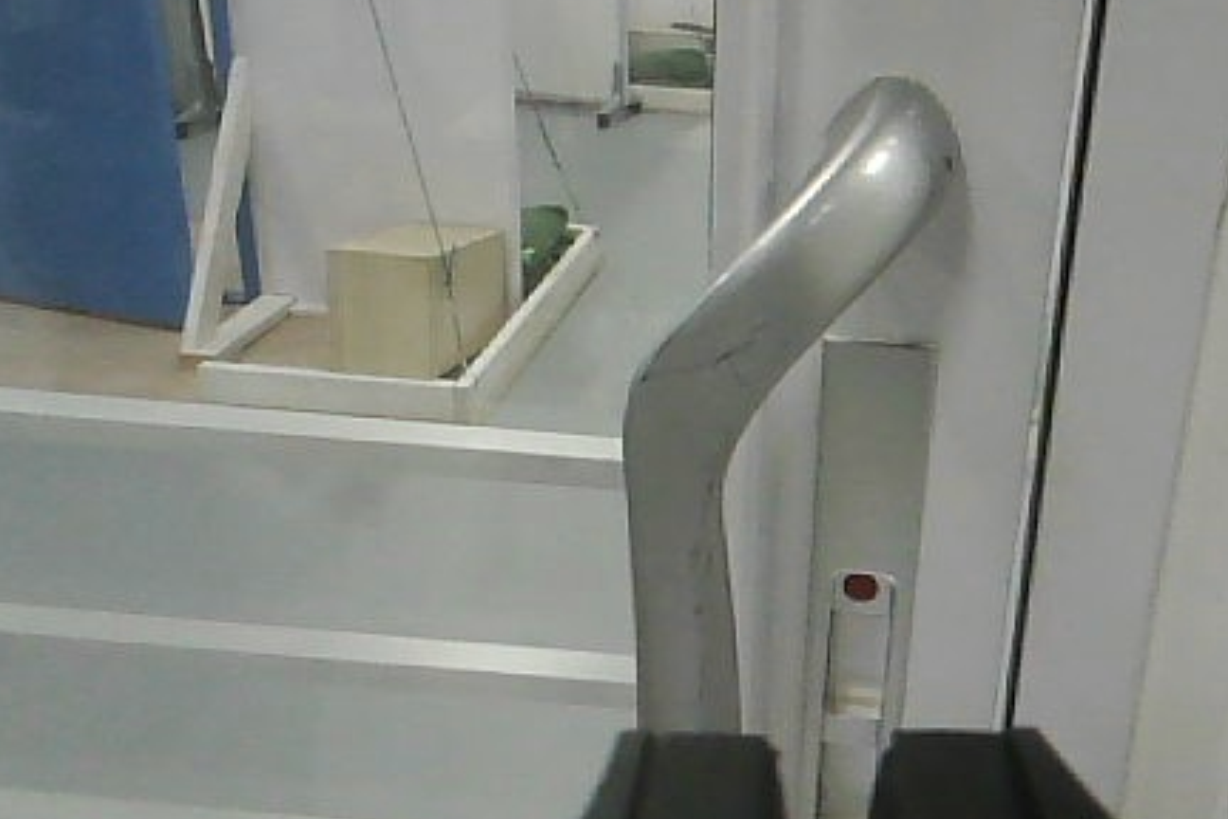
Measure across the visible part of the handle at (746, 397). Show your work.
Actual span ~ 14.4 cm
Edges: (636, 687), (866, 86)
Apparent span = sqrt((866 - 636)**2 + (687 - 86)**2) = 644 px
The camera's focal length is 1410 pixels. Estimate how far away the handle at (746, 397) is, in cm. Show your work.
Distance from the camera = focal length * actual span / apparent span = 1410 * 14.4 / 644 = 31.5 cm
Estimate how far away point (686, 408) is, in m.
0.287
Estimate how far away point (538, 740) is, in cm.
39.8
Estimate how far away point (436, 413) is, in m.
0.377
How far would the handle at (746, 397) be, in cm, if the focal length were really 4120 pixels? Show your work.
Distance from the camera = focal length * actual span / apparent span = 4120 * 14.4 / 644 = 92.1 cm
